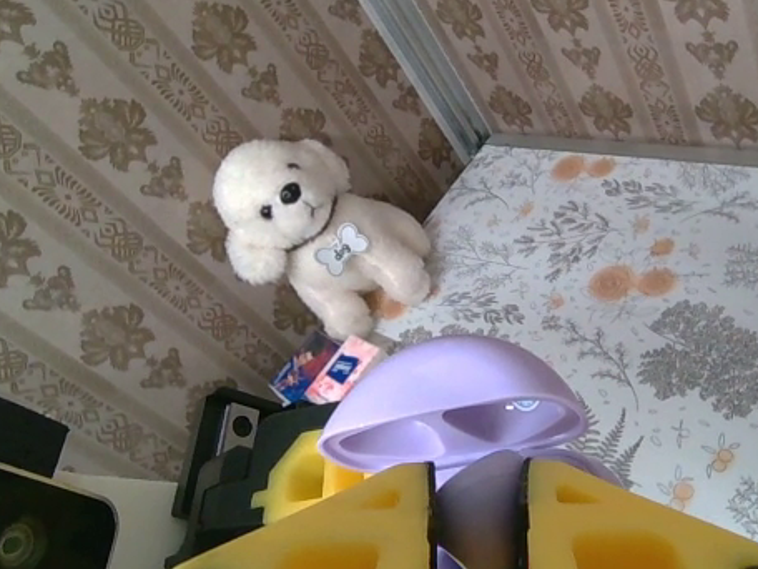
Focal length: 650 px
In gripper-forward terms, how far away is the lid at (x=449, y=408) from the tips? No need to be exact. To be level with the lid at (x=449, y=408), the gripper must still advance 0.01 metres.
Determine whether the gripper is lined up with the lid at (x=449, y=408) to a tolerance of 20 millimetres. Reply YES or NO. YES.
